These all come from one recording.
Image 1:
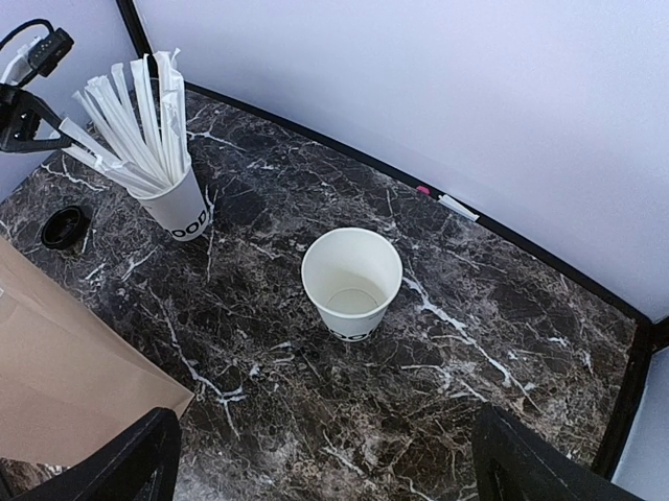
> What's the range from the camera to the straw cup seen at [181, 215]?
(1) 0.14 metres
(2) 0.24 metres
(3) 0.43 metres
(3) 0.43 metres
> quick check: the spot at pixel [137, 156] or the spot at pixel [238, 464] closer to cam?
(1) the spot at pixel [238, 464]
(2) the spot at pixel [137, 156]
(1) the spot at pixel [238, 464]
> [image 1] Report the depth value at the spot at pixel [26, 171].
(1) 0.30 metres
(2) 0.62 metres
(2) 0.62 metres
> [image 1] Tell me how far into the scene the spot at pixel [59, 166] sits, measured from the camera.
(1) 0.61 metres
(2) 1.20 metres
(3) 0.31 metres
(1) 0.61 metres
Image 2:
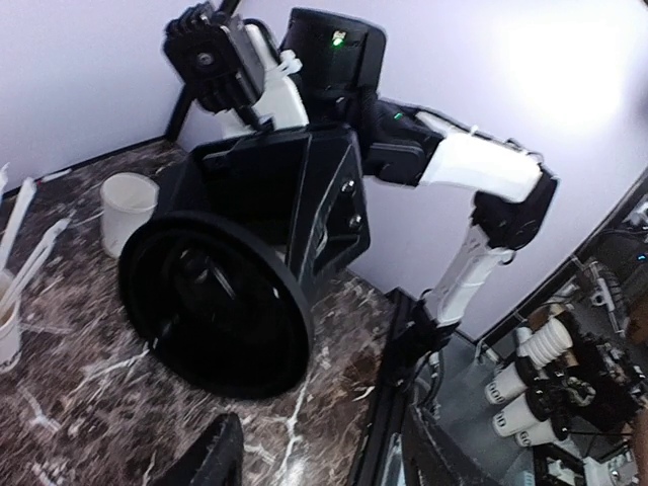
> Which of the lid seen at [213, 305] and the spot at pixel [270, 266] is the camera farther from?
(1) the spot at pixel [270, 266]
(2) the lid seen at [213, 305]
(2) the lid seen at [213, 305]
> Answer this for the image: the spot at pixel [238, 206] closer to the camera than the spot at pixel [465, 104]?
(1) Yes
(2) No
(1) Yes
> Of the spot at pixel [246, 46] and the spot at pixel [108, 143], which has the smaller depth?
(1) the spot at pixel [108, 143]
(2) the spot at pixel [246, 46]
(2) the spot at pixel [246, 46]
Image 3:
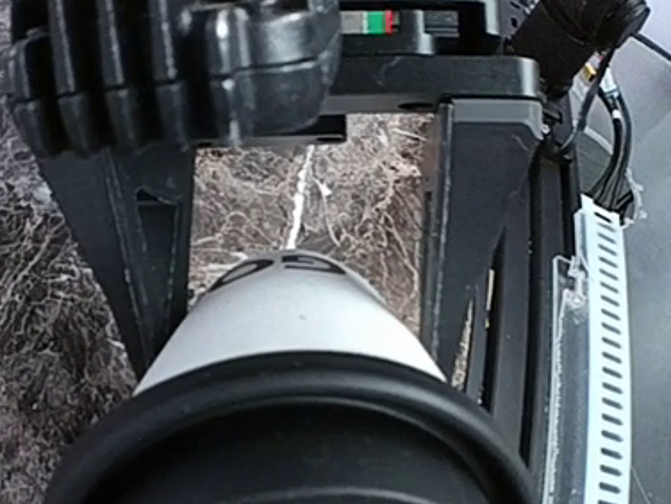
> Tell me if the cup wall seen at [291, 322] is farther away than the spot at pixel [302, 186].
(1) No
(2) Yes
(1) No
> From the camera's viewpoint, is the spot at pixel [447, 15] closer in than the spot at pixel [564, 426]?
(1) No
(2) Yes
(2) Yes
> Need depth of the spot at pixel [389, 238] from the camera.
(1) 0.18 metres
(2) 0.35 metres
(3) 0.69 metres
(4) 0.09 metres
(2) 0.35 metres
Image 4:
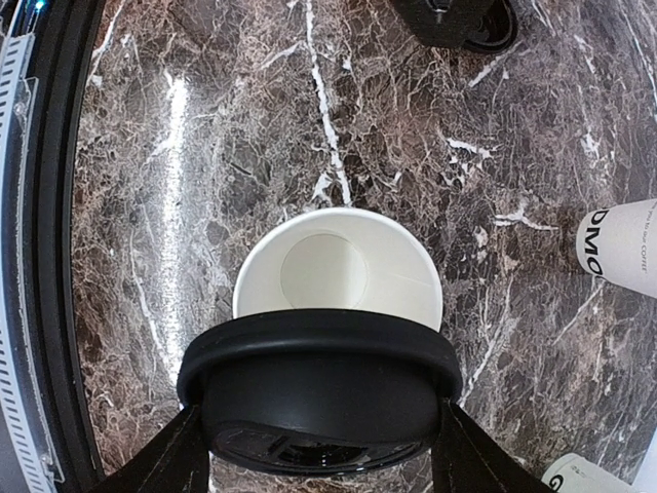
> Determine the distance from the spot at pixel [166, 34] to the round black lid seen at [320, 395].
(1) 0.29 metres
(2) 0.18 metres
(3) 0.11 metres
(1) 0.29 metres
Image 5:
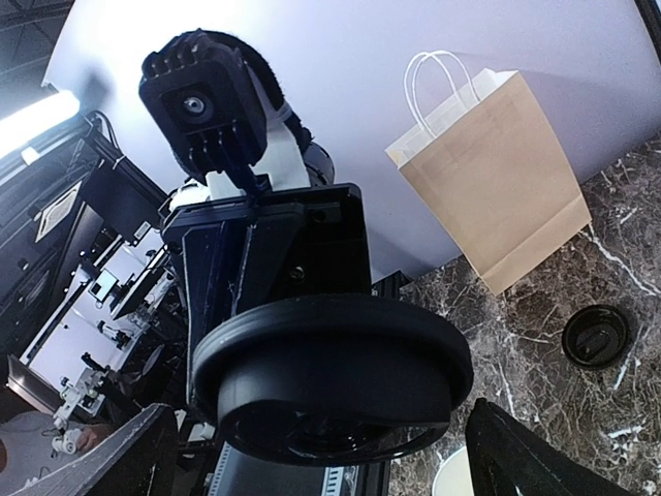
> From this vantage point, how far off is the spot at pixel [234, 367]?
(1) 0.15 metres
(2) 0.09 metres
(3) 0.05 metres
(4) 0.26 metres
(2) 0.09 metres
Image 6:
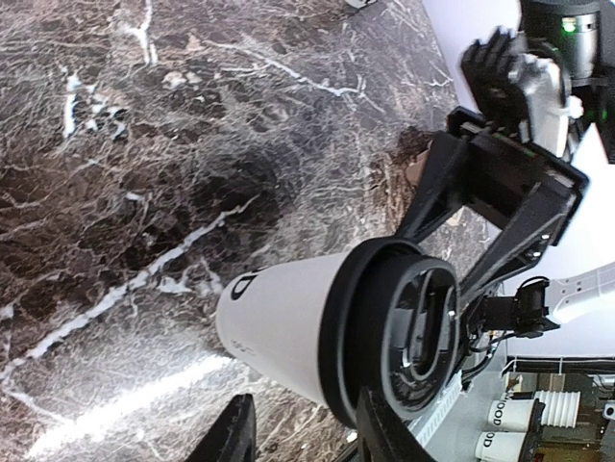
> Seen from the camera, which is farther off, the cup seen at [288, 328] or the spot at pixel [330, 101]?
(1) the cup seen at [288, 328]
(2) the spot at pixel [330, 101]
(2) the spot at pixel [330, 101]
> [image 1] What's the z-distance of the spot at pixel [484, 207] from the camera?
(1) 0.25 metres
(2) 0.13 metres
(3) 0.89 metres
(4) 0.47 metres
(4) 0.47 metres
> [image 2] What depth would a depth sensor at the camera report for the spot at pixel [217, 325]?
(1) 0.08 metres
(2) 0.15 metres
(2) 0.15 metres
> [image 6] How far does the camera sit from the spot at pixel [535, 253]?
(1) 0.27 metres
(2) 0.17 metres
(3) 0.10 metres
(2) 0.17 metres
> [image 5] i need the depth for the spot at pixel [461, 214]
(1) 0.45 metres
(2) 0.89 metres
(1) 0.45 metres
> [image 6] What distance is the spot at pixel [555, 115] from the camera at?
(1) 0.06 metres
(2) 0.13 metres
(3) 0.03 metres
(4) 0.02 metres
(2) 0.13 metres
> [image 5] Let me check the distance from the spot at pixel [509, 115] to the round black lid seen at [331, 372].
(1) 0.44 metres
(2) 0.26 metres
(1) 0.44 metres
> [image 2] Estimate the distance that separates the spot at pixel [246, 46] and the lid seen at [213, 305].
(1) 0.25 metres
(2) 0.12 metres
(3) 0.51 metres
(2) 0.12 metres
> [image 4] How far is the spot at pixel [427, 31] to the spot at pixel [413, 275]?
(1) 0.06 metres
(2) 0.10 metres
(2) 0.10 metres
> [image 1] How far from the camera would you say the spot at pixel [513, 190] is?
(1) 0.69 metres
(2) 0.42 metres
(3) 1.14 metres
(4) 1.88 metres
(2) 0.42 metres
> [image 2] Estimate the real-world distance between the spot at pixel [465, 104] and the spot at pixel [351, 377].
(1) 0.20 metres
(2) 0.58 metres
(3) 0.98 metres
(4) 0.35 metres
(2) 0.58 metres
